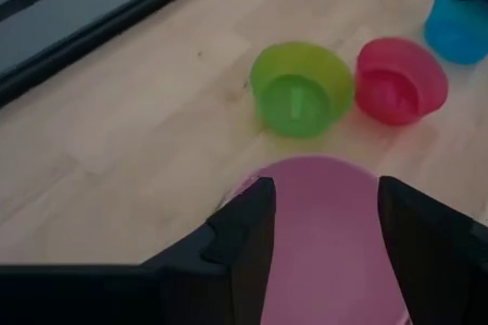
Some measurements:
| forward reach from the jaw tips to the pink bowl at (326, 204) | 8 inches |
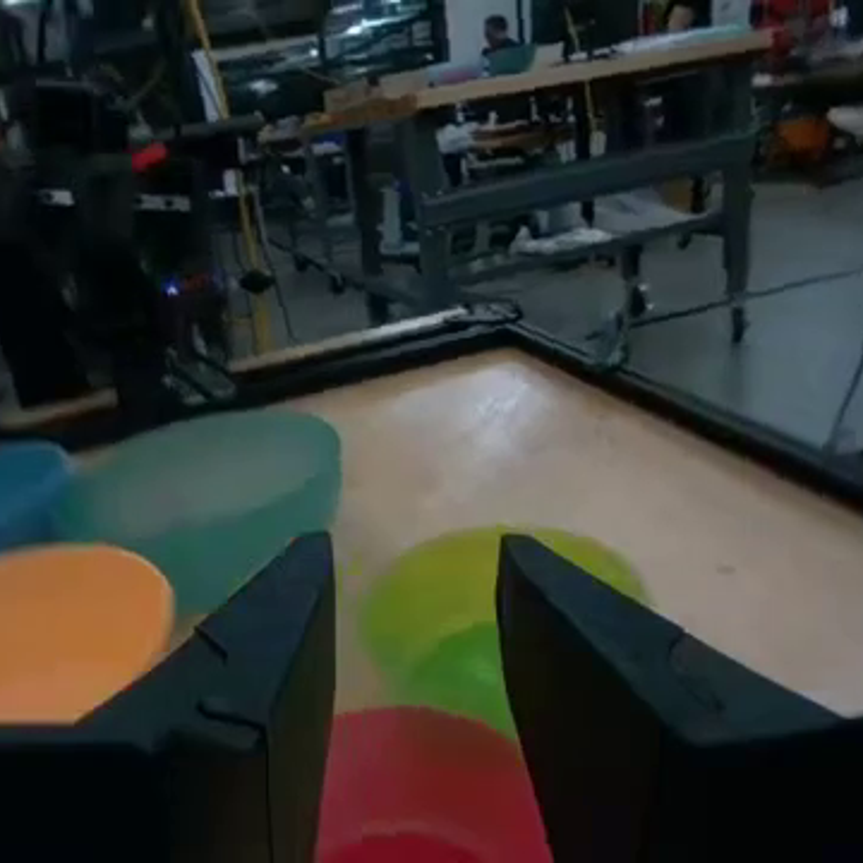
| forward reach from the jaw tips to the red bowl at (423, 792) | 5 inches |
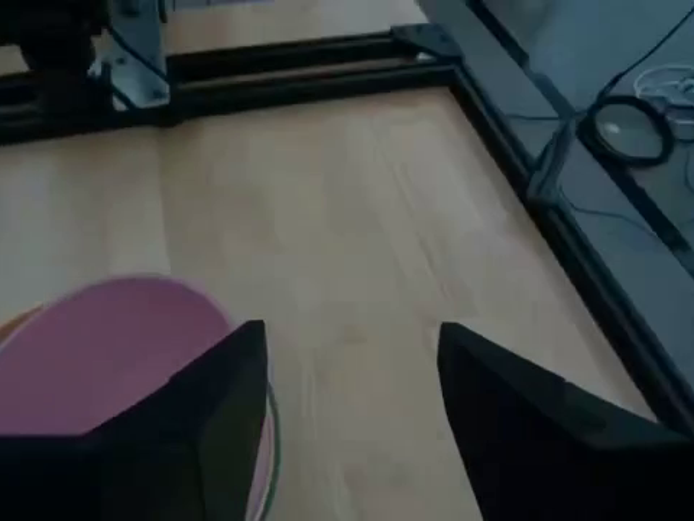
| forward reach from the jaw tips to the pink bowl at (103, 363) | 5 inches |
